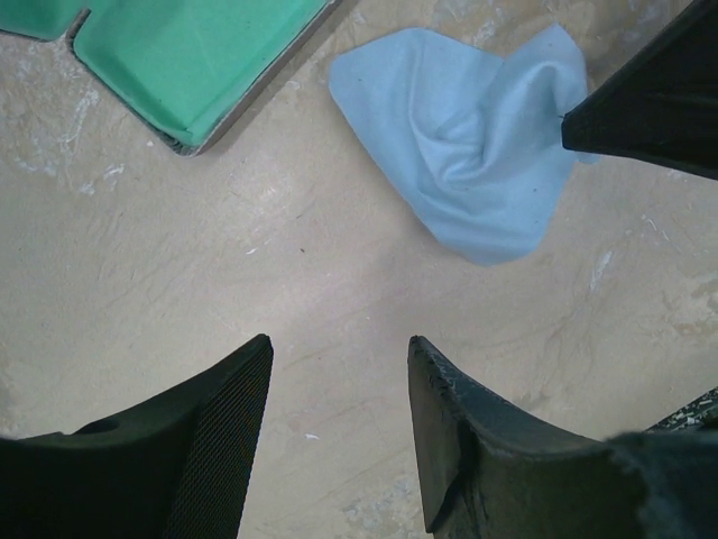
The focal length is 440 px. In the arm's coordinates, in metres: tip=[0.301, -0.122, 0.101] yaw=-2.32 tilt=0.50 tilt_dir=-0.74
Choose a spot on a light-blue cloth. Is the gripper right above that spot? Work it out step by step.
Light-blue cloth: at (471, 147)
Spot straight below the gripper: (347, 267)
Error right in the image ≈ 0.057 m
Error up in the image ≈ 0.062 m
Image right, in the arm's axes = (cos(yaw), sin(yaw)) = (cos(-2.32), sin(-2.32)) = (-0.681, -0.732)
Image up, in the arm's axes = (-sin(yaw), cos(yaw)) = (0.732, -0.681)
Move = error right · image right + error up · image up = 0.057 · (-0.681, -0.732) + 0.062 · (0.732, -0.681) = (0.007, -0.084) m
Goal = tip + move = (0.301, -0.122) + (0.007, -0.084) = (0.308, -0.206) m
Distance to move = √(0.007² + (-0.084)²) = 0.084 m
Lined up (within 0.02 m)? 0.084 ≥ 0.02, so no
